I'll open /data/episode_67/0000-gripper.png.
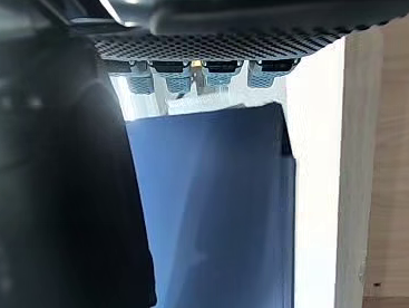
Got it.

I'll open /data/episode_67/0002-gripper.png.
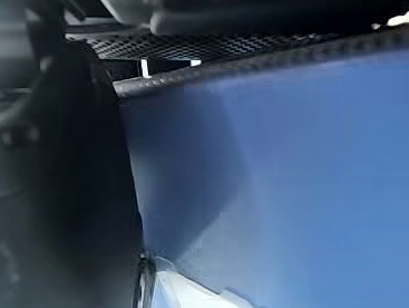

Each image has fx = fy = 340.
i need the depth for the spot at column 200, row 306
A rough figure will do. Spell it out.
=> one hundred three millimetres
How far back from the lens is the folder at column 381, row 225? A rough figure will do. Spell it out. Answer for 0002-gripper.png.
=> sixty-two millimetres
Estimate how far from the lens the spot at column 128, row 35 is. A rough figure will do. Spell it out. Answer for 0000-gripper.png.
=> sixty-eight millimetres
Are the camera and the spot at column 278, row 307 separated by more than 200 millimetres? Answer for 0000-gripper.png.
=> no
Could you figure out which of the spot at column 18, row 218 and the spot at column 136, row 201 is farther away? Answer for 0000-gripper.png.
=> the spot at column 136, row 201
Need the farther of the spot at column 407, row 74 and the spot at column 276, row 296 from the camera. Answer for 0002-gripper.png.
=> the spot at column 276, row 296
